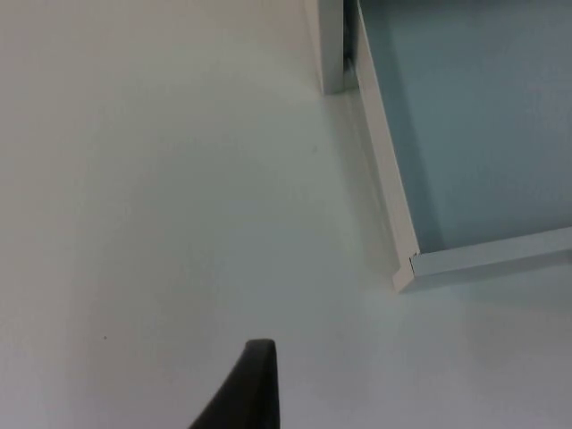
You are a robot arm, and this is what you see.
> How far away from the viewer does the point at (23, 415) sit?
Around 13.6 inches
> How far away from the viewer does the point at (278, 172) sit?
Around 15.4 inches
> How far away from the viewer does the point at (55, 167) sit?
Around 16.1 inches
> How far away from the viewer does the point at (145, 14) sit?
Around 18.0 inches
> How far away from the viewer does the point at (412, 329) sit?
Around 13.5 inches
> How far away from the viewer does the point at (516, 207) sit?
Around 14.3 inches
